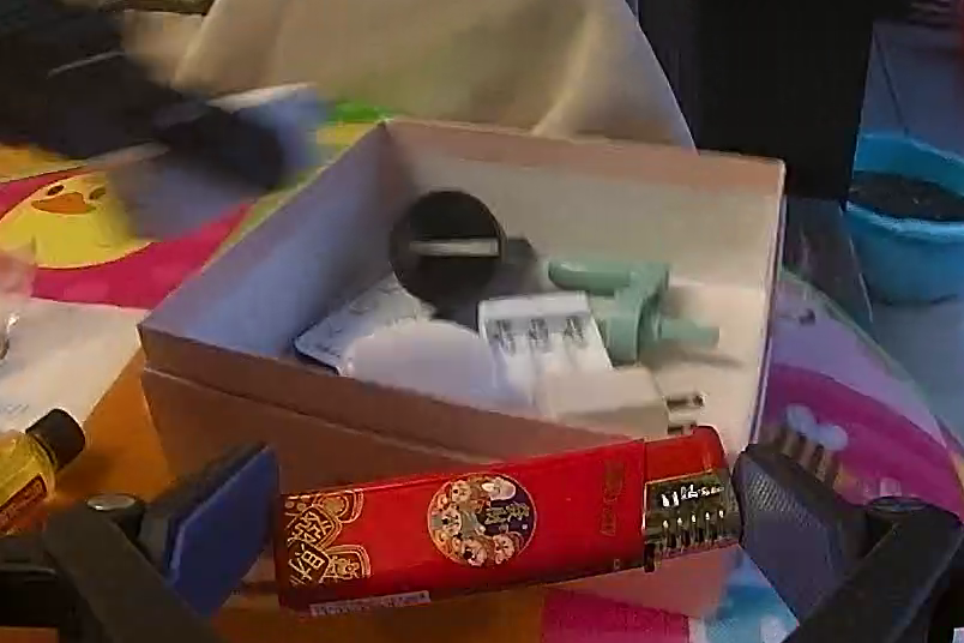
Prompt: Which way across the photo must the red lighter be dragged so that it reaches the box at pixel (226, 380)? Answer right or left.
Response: Left

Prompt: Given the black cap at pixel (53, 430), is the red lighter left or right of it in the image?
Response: Right

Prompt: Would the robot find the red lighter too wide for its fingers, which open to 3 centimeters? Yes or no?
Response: No

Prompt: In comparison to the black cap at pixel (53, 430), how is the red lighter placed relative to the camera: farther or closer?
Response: Closer

